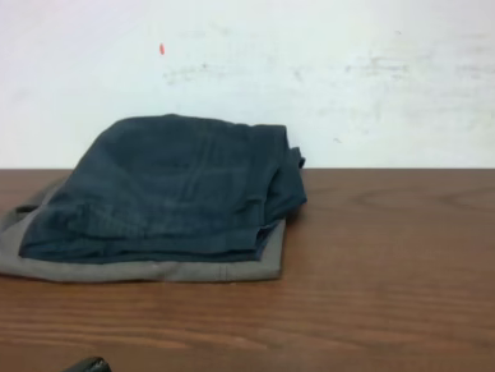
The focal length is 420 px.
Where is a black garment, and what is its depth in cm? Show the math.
Location: (177, 192)
Endpoints: (61, 189), (303, 187)
Apparent size = sqrt((303 - 61)^2 + (189 - 187)^2) = 242 px
True size ≈ 24.5 cm
Distance = focal length * true size / apparent size = 420 * 24.5 / 242 = 42.5 cm
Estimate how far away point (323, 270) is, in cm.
40.5
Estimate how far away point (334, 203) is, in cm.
52.3
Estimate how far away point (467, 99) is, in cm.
56.1
